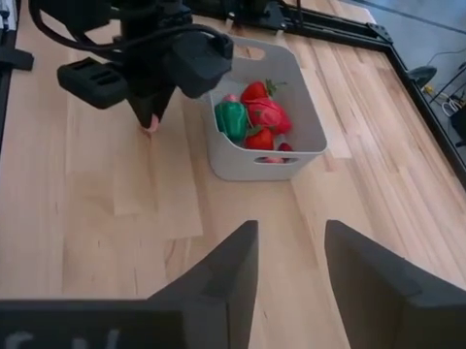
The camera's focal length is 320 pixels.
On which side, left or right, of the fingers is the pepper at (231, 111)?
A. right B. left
B
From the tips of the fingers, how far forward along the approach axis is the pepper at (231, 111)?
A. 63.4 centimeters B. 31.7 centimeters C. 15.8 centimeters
B
